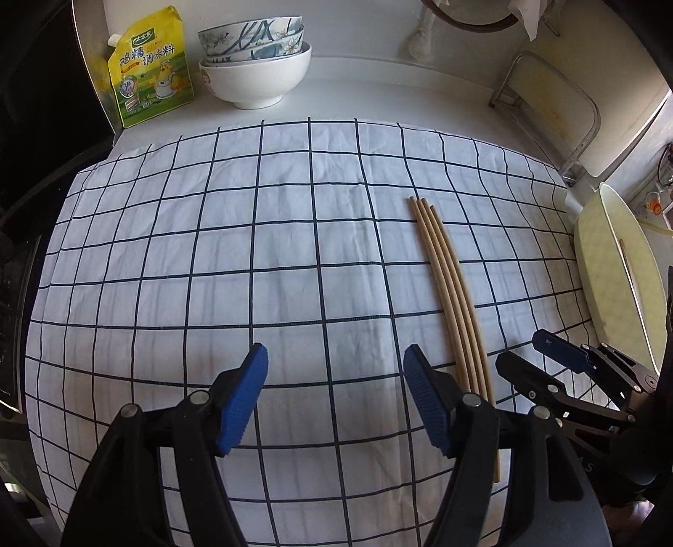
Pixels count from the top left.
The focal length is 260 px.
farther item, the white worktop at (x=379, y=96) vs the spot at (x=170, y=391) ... The white worktop at (x=379, y=96).
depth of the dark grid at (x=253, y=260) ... 174 mm.
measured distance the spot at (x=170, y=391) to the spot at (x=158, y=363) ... 21 mm.
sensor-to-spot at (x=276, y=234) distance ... 183 mm.
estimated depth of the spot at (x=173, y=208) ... 184 mm.
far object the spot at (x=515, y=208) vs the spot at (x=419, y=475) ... The spot at (x=515, y=208).
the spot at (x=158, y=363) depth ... 137 mm.
